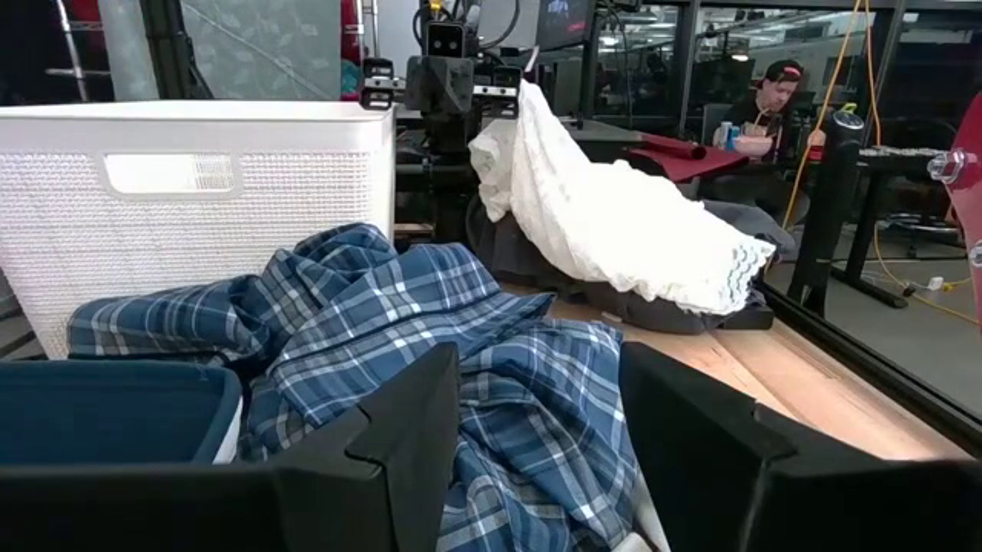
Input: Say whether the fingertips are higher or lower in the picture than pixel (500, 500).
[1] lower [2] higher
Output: [2] higher
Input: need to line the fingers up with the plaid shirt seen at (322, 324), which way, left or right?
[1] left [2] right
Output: [1] left
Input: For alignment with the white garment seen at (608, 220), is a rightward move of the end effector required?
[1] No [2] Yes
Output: [2] Yes
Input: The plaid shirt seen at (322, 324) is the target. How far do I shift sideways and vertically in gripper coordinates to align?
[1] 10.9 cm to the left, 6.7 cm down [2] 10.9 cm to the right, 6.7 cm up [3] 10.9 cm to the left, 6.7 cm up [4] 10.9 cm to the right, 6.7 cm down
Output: [1] 10.9 cm to the left, 6.7 cm down
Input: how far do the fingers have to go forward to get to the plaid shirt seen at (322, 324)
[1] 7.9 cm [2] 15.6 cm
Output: [2] 15.6 cm
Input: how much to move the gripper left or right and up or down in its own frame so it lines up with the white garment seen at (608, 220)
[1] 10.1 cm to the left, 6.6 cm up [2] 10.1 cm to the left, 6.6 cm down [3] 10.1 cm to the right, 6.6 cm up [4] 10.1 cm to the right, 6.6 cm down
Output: [4] 10.1 cm to the right, 6.6 cm down
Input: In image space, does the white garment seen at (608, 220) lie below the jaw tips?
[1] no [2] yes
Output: [1] no
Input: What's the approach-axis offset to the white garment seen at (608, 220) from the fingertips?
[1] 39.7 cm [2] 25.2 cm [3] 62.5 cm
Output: [1] 39.7 cm
